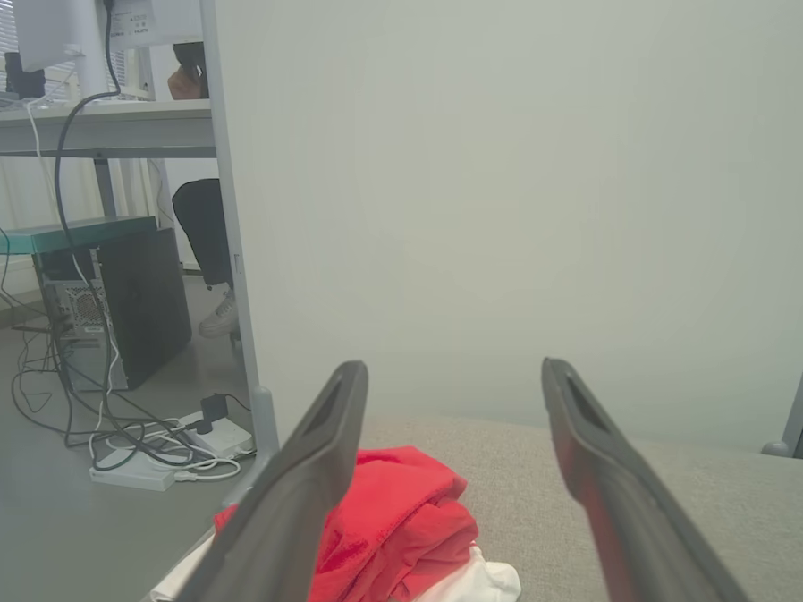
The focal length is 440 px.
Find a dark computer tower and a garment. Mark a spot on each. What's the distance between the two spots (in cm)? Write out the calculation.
Dark computer tower: pixel (129, 265), depth ≈ 138.3 cm
Garment: pixel (197, 202), depth ≈ 142.4 cm
Gap across the image ≈ 29.1 cm
Depth gap = 142.4 - 138.3 = 4.1 cm
Total distance = √(gap across the image² + depth gap²) = √(29.1² + 4.1²) = 29.4 cm
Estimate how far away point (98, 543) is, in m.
0.806
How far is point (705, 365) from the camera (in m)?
0.711
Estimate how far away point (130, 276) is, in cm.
139.2
